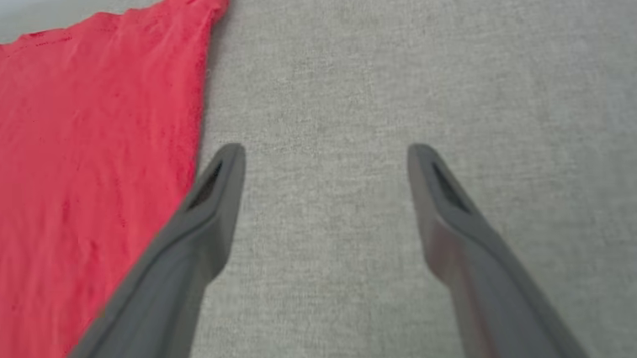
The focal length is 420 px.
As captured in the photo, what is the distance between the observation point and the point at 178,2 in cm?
26.8

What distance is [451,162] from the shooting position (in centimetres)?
17.9

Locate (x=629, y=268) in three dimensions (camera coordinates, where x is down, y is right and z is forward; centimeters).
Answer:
(3.2, 11.1, 14.9)

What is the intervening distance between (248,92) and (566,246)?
16.6cm

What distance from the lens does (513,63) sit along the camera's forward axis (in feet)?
0.622

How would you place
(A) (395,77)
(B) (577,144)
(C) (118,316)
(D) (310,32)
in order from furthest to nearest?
(D) (310,32), (A) (395,77), (B) (577,144), (C) (118,316)

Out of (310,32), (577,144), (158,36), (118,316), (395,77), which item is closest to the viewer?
(118,316)

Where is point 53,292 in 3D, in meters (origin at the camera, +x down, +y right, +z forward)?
(0.057, -0.133, 0.211)

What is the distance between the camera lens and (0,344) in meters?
0.211

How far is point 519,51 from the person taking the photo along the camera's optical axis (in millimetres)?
191

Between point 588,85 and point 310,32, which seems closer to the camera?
point 588,85

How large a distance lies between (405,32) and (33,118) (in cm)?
24.7

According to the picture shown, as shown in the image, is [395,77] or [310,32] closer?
[395,77]

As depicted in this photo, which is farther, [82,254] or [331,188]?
[82,254]

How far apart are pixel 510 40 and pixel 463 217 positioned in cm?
14.8

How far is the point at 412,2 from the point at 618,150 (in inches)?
4.96

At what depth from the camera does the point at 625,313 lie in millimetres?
145

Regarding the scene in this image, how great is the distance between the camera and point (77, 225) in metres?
0.221

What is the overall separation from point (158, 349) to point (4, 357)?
205 millimetres

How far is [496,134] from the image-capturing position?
0.179 meters

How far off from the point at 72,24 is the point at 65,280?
0.207 m

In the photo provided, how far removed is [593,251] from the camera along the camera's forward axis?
0.154m

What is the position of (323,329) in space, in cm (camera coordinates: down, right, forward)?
(5.9, 0.2, 16.9)
